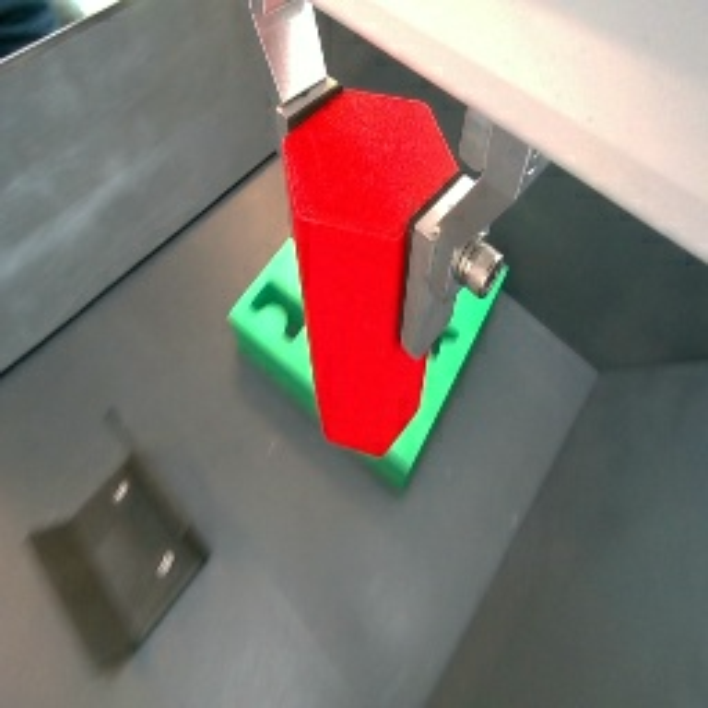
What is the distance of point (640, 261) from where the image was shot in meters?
0.437

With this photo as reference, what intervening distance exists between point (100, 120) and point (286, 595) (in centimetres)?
47.6

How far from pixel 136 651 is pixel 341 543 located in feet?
0.640

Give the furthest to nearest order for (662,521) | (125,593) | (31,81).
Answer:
(31,81) → (125,593) → (662,521)

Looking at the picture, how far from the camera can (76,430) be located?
18.22 inches

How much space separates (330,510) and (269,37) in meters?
0.366

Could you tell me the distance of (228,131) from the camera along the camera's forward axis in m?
0.611

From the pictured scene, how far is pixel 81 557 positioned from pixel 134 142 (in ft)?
1.239

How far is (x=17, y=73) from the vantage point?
19.13 inches

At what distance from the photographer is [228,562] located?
0.411m

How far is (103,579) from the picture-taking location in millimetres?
394

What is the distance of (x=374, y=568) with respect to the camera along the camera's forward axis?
413mm

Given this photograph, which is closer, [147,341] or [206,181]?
[147,341]

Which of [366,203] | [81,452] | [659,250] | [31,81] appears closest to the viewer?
[366,203]

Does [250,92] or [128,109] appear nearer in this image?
[128,109]

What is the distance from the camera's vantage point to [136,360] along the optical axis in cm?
50.0

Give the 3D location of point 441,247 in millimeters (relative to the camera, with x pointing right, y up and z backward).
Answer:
(22, 19, -101)

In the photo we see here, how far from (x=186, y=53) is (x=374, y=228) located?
0.593 meters

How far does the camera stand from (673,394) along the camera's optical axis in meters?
0.423

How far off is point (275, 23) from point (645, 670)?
36.0 centimetres

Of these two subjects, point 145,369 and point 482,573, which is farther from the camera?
point 145,369

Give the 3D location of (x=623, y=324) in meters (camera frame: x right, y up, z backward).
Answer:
(0.305, 0.024, -0.470)

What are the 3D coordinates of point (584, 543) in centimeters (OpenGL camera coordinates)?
(21.0, -12.5, -37.5)
